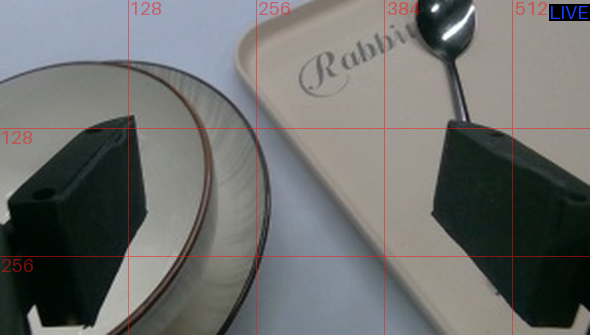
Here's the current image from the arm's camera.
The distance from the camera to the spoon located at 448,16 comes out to 10.3 inches.
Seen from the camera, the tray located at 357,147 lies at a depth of 8.9 inches.
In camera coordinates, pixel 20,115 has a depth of 6.5 inches.
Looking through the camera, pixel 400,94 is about 9.7 inches away.
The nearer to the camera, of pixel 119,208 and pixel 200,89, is pixel 119,208.
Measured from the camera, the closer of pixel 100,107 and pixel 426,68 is pixel 100,107.
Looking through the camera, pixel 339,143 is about 9.0 inches away.
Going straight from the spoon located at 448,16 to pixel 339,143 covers 4.2 inches.
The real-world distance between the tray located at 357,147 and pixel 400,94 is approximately 1.8 inches.
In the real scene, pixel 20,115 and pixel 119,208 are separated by 4.3 inches, point to point.
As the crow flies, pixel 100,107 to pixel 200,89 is 2.2 inches.
